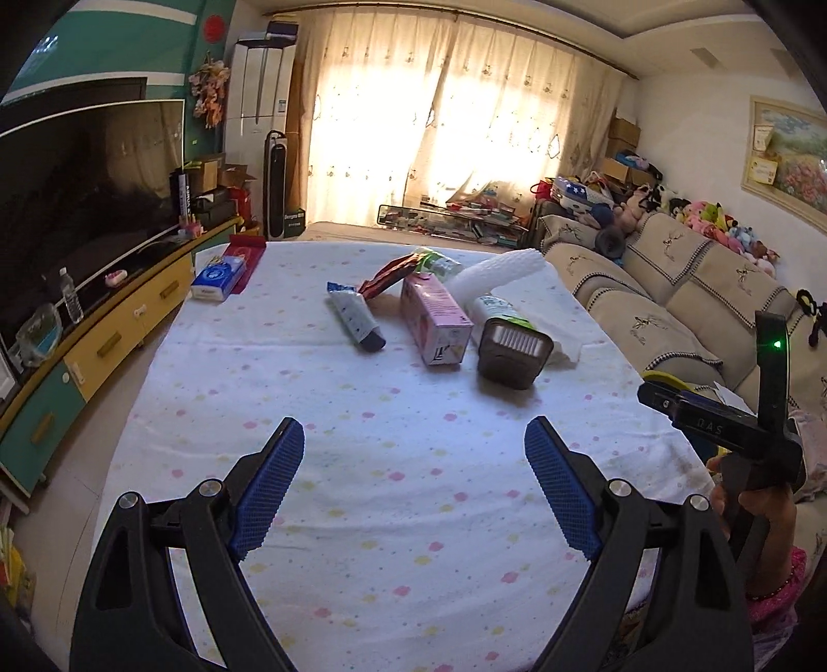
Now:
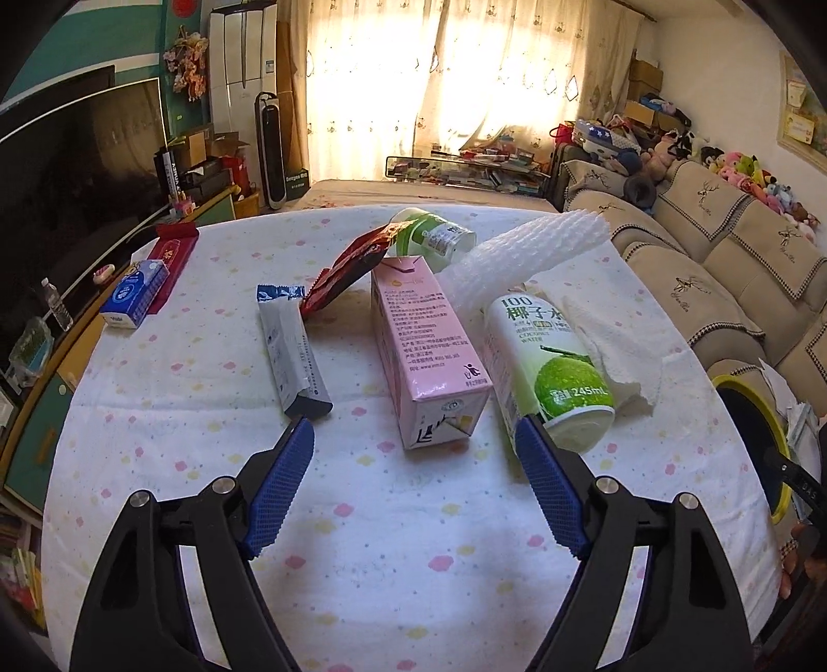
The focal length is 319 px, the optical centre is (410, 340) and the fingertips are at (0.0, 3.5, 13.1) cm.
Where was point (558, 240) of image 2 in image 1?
[511, 268]
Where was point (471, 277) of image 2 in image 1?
[460, 286]
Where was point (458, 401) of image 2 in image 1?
[457, 331]
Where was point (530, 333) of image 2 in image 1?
[493, 309]
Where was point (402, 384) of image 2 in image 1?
[428, 324]
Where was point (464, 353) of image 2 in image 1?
[459, 312]
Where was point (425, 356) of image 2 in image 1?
[440, 311]
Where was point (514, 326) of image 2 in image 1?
[487, 307]
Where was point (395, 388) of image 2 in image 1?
[420, 336]
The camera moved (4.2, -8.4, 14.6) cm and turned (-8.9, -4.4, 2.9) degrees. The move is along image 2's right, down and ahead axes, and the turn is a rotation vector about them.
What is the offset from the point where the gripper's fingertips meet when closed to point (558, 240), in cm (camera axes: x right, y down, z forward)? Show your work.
In image 1: (511, 268)
Lens distortion: too large to triangulate
Depth by eye ≈ 19.9 cm
Right of the camera ≈ 10.4 cm
Down from the camera ≈ -7.0 cm
From the fingertips = (right, down, depth) - fingertips = (10.4, -7.0, 19.9) - (0.0, 3.5, 13.1) = (10.4, -10.5, 6.8) cm
Between the fingers? no
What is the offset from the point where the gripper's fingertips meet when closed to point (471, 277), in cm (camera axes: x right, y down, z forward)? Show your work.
In image 1: (460, 286)
Lens distortion: small
Without the rotation = (460, 286) rotated by (8.9, 4.4, -2.9) degrees = (484, 229)
Disparity in y = 229 - 277 = -48 px
Pixels from centre = 229 - 340 = -111 px
Depth = (focal length × move down - pixels from centre × move ahead) / disparity = (319 × (-8.4) - (-111) × 14.6) / (-48) = (-2679.6 - (-1620.6)) / (-48) = -1059 / (-48) = 22.1 cm
Right of the camera ≈ 4.3 cm
Down from the camera ≈ -4.5 cm
From the fingertips = (right, down, depth) - fingertips = (4.3, -4.5, 22.1) - (0.0, 3.5, 13.1) = (4.3, -8.0, 9.0) cm
Between the fingers? no
